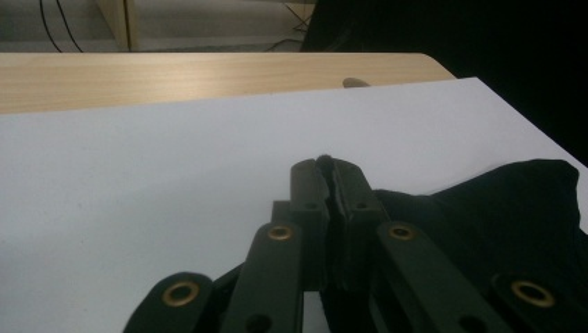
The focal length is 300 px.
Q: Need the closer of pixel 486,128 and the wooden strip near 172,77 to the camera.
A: wooden strip near 172,77
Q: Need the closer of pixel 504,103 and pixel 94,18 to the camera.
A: pixel 504,103
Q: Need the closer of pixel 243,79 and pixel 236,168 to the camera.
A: pixel 236,168
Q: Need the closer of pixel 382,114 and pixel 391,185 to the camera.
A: pixel 391,185
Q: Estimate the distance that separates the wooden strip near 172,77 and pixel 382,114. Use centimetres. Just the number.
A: 22.5
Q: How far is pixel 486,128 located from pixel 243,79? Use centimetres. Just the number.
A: 31.9
